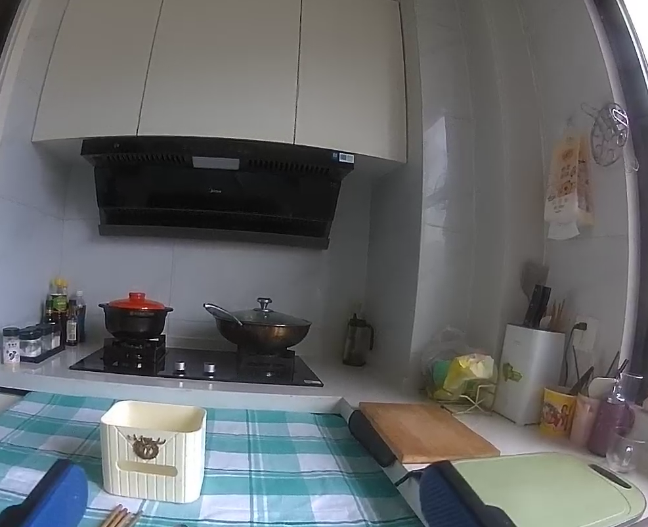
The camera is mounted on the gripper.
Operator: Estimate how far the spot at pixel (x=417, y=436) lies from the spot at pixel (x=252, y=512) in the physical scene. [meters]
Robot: About 0.367 m, straight-line.
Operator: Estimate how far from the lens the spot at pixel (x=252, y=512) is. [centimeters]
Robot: 52.1 cm, roughly.
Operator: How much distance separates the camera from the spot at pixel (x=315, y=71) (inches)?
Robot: Depth: 50.8 in.
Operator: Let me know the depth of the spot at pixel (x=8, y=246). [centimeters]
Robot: Looks like 96.5 cm.
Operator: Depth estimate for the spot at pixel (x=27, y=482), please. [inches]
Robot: Maybe 17.7 in.
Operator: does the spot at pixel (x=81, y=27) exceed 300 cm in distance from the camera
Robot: no
